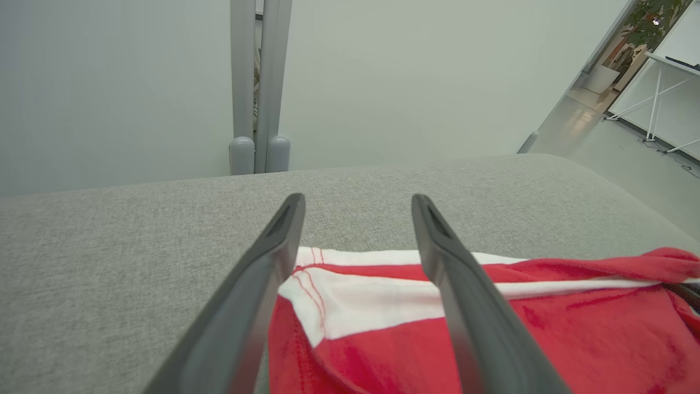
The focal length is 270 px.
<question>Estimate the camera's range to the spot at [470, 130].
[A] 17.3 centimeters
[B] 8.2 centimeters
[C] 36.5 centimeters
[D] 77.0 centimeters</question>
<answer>D</answer>
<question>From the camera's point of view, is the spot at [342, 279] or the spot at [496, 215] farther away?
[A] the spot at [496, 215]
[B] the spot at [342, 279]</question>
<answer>A</answer>
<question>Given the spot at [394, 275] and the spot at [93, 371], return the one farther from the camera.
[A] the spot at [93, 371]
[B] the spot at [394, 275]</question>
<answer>B</answer>
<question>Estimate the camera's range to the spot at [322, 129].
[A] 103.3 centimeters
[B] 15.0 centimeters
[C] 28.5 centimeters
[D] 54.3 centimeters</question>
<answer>D</answer>
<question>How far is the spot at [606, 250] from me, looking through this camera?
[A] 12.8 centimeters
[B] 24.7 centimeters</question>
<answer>B</answer>
